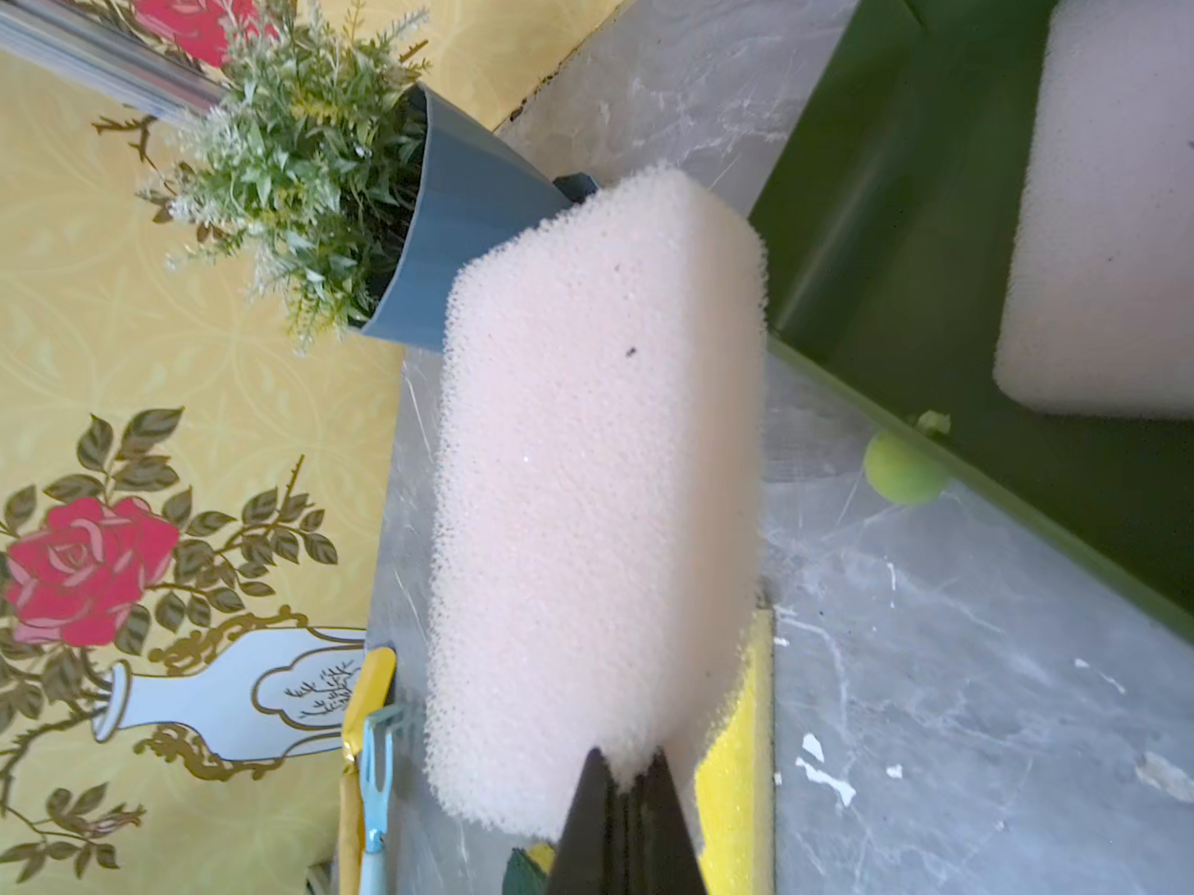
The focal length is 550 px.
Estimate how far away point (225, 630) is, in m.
0.554
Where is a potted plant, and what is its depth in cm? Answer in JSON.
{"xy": [337, 172], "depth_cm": 27.1}
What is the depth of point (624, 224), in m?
0.103
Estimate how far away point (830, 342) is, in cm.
23.3
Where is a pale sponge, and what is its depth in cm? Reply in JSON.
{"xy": [605, 336], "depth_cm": 10.2}
